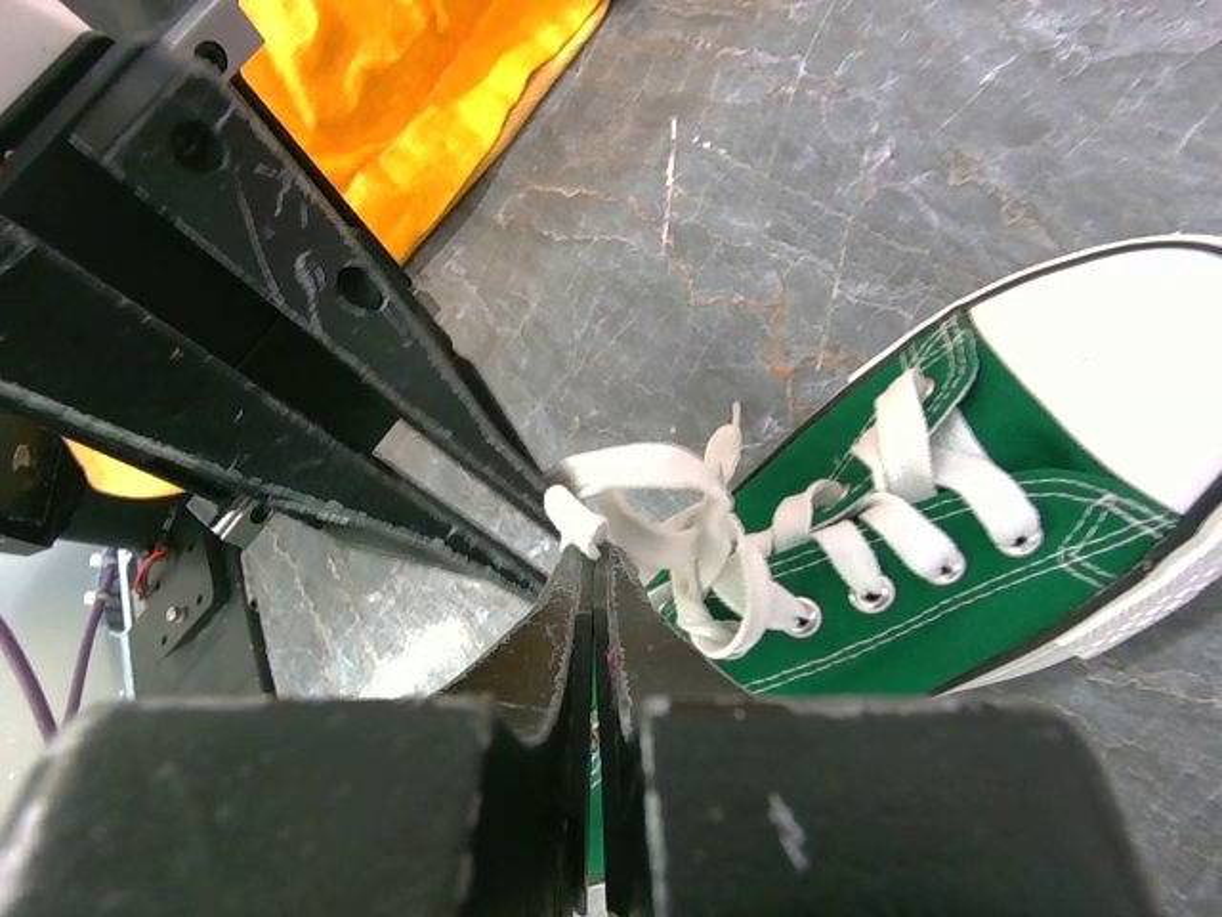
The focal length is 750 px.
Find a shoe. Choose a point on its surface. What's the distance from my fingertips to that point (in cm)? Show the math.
Where the fingertips would meet: at (598, 564), depth ≈ 14.9 cm
Shoe: at (995, 507), depth ≈ 16.1 cm
Forward = object depth - fingertip depth = 16.1 - 14.9 = 1.2 cm
Right of the fingertips ≈ 8.6 cm
Down from the fingertips ≈ -1.0 cm
Total distance = √(forward² + right² + down²) = √(1.2² + 8.6² + (-1.0)²) = 8.7 cm
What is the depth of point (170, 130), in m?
0.112
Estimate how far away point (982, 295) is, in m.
0.198
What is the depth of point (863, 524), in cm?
17.3
